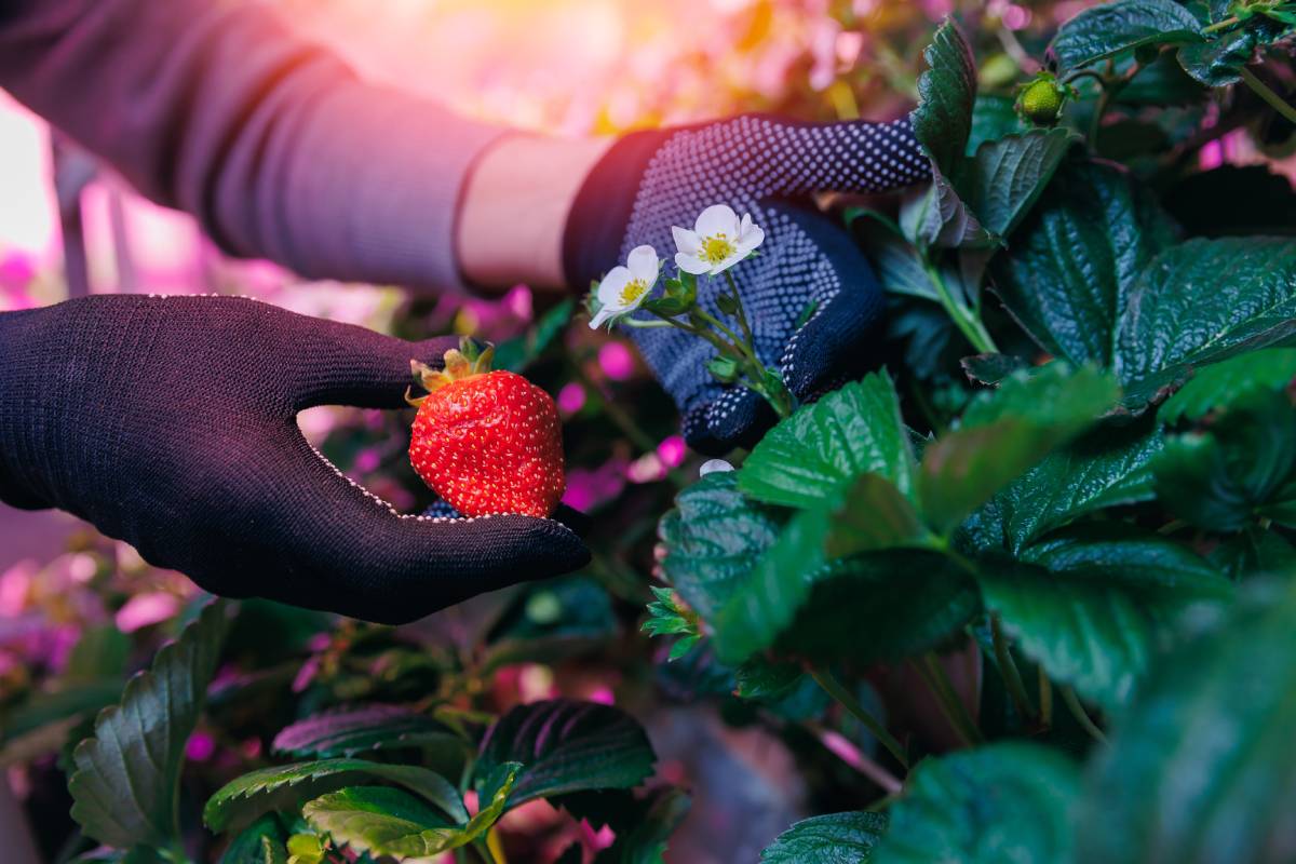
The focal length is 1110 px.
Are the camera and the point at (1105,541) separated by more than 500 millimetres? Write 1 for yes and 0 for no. 0
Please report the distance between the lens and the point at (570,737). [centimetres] It's roughly 31.9 centimetres from the lens.
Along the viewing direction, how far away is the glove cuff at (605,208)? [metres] About 0.392 metres.
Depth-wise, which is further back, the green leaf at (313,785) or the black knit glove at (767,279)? The black knit glove is the more distant one.
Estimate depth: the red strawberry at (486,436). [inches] 11.3 inches or so.
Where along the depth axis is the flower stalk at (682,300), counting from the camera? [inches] 10.3 inches or so.
